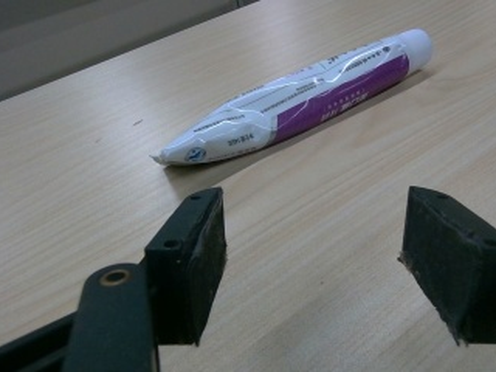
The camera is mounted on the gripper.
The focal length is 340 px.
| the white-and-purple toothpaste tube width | 3.6 cm |
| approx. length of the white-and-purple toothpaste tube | 19.2 cm |
